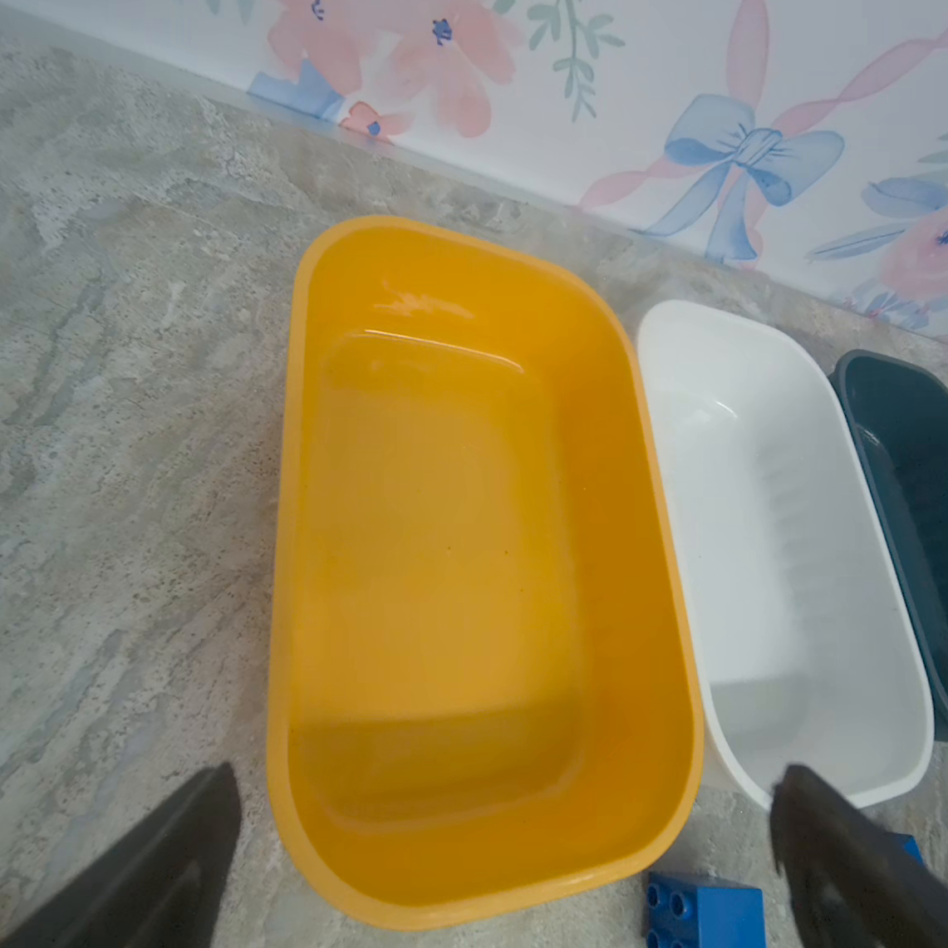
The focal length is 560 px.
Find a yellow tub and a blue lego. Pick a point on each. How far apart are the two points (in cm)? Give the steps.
Yellow tub: pixel (486, 728), depth: about 24.8 cm
Blue lego: pixel (708, 915), depth: about 23.6 cm
Gap in the image plane: about 11.7 cm
Depth gap = 24.8 - 23.6 = 1.2 cm
Straight-line distance = sqrt(gap in the image plane^2 + depth gap^2) = sqrt(11.7^2 + 1.2^2) = 11.8 cm
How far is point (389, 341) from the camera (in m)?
0.291
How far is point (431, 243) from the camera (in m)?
0.253
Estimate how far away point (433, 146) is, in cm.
37.9
